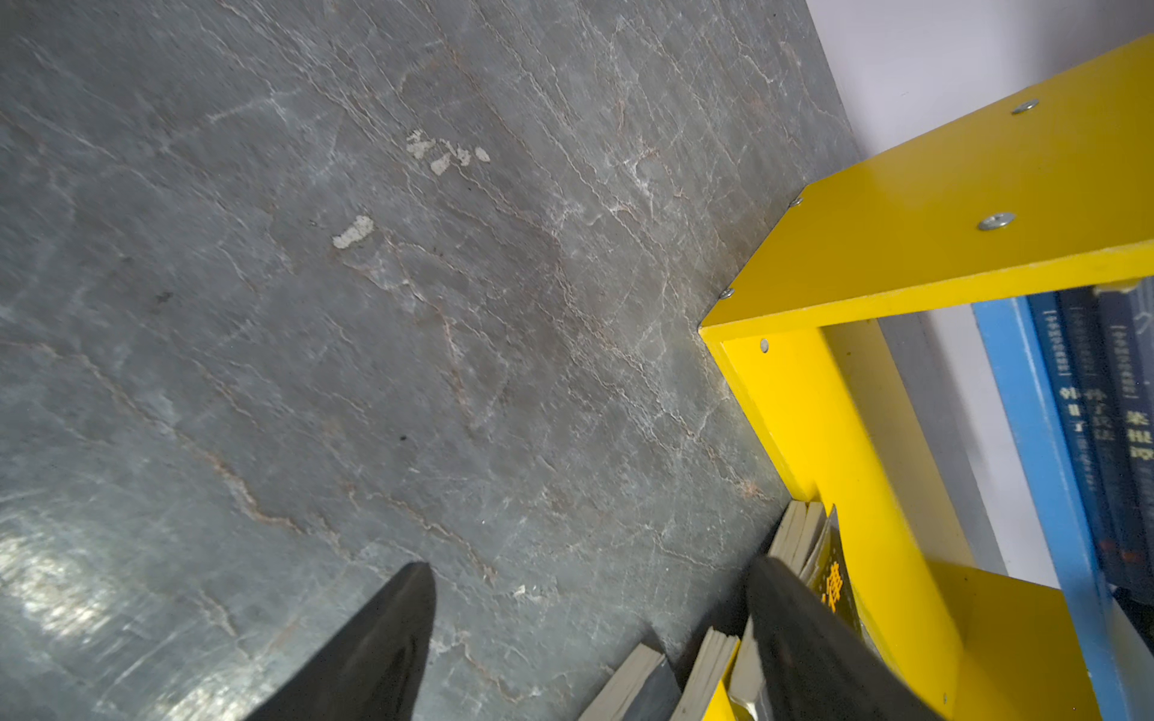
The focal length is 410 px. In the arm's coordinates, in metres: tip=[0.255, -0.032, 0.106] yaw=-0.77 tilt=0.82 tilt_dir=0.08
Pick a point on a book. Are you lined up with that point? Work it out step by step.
Book: at (1067, 392)
Going straight down, the gripper lands at: (448, 506)
Offset right in the picture ~ 0.213 m
Offset up in the picture ~ 0.043 m
Picture right, in the arm's axes = (cos(yaw), sin(yaw)) = (cos(-0.77), sin(-0.77)) = (0.718, -0.696)
Picture up, in the arm's axes = (-sin(yaw), cos(yaw)) = (0.696, 0.718)
Move = offset right * picture right + offset up * picture up = 0.213 * (0.718, -0.696) + 0.043 * (0.696, 0.718) = (0.183, -0.117) m
Target = tip + move = (0.255, -0.032) + (0.183, -0.117) = (0.438, -0.149) m
Length of the move = sqrt(0.183**2 + (-0.117)**2) = 0.217 m
Lined up (within 0.02 m)? 0.217 >= 0.02, so no
